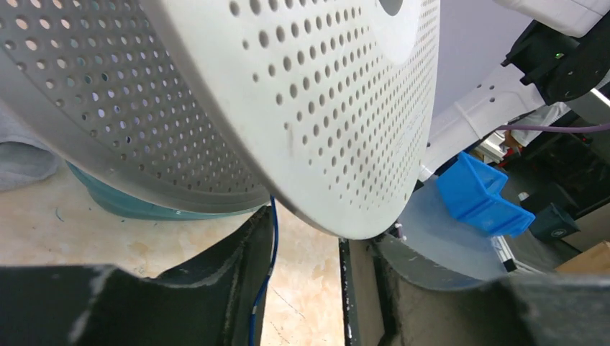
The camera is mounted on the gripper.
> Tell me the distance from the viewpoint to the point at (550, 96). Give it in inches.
Approximately 15in
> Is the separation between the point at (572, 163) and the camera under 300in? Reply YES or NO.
YES
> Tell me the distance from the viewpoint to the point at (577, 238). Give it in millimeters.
Approximately 3528mm
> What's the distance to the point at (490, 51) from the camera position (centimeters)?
Approximately 71cm
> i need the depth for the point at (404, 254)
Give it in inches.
Approximately 4in
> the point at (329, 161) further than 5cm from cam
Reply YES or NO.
YES
